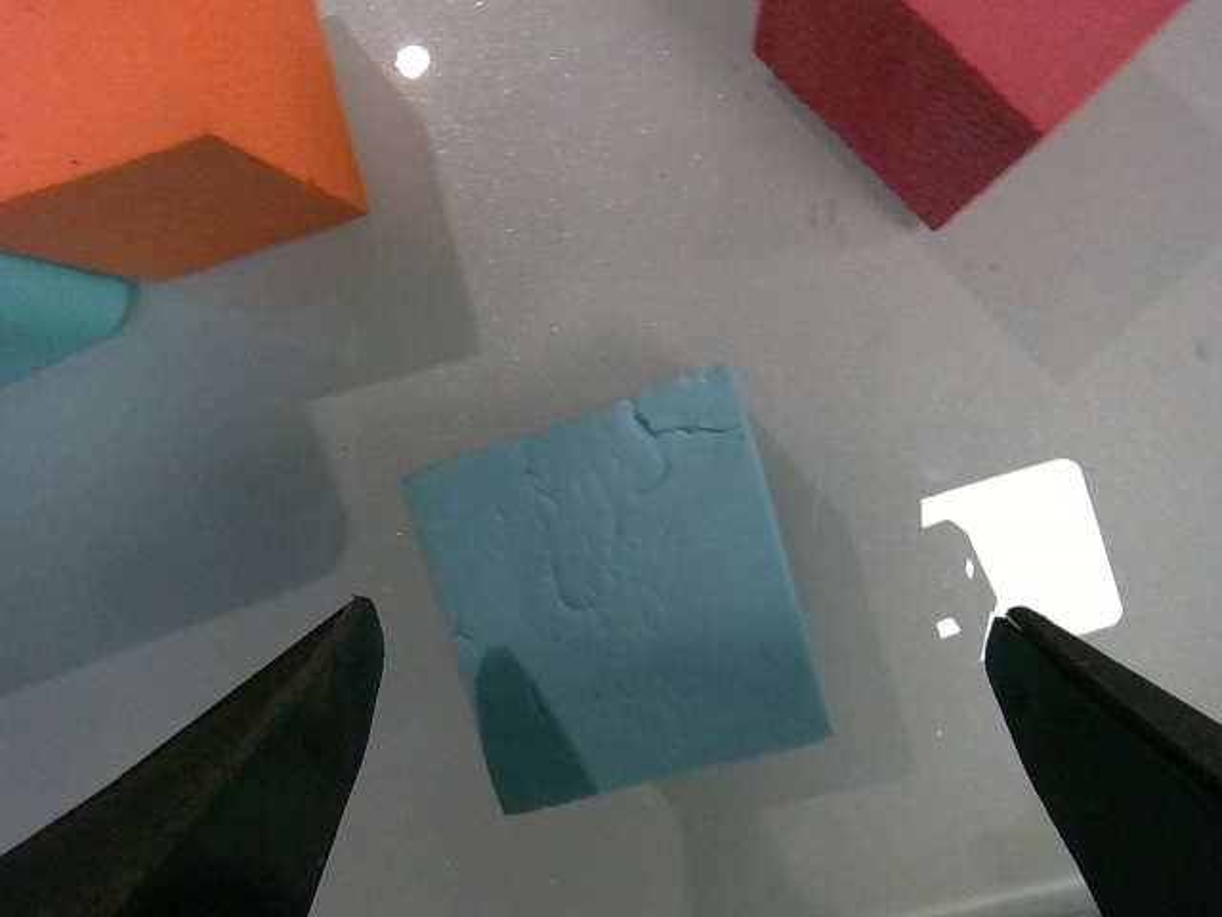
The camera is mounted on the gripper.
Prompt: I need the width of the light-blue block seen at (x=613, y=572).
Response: Best guess: 56 millimeters.

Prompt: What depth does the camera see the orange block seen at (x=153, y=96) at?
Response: 131 millimeters or so.

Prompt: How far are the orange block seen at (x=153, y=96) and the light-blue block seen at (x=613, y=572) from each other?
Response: Looks like 114 millimeters.

